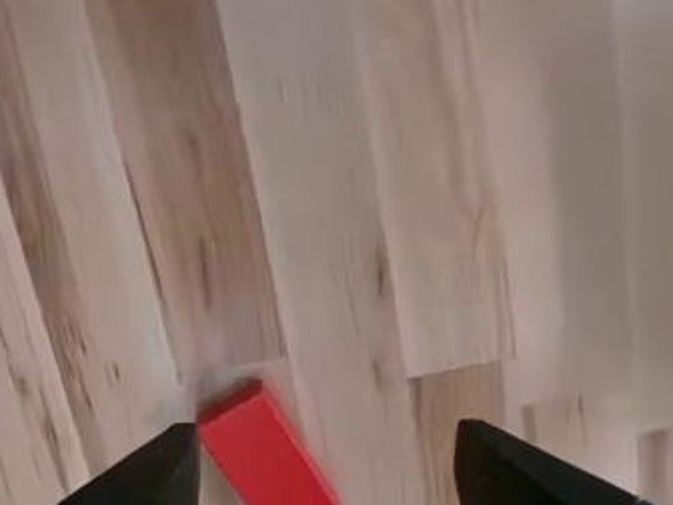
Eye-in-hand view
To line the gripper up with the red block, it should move 0 in to the left and 3 in down.
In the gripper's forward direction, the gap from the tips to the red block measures 5 in.
